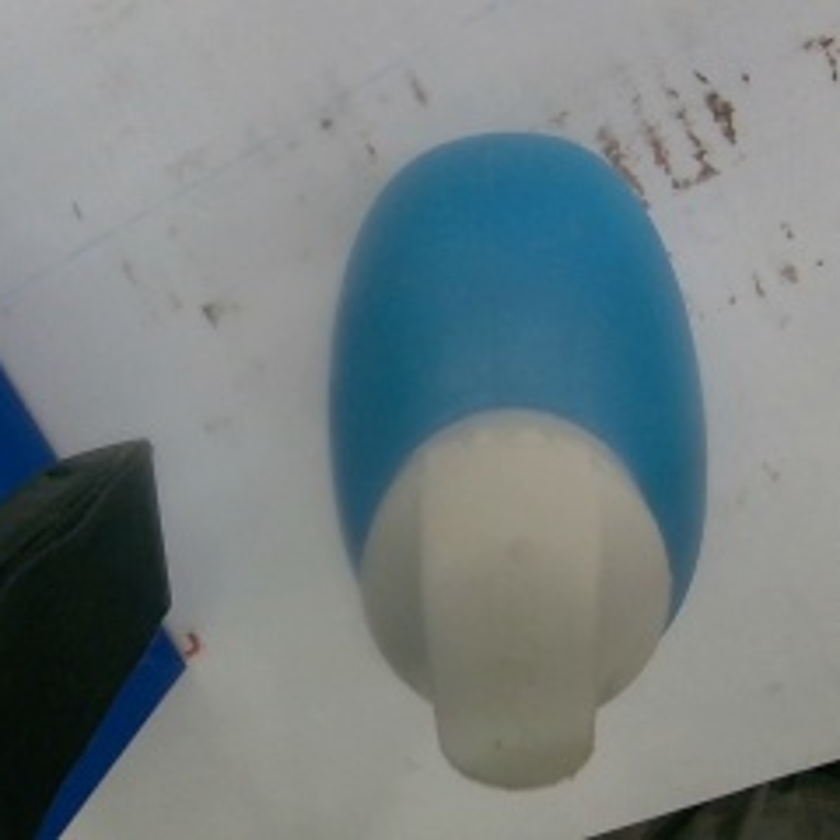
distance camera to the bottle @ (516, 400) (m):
0.089
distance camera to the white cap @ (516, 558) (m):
0.072
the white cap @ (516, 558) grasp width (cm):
3.0
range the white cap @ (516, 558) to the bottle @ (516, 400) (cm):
2.3
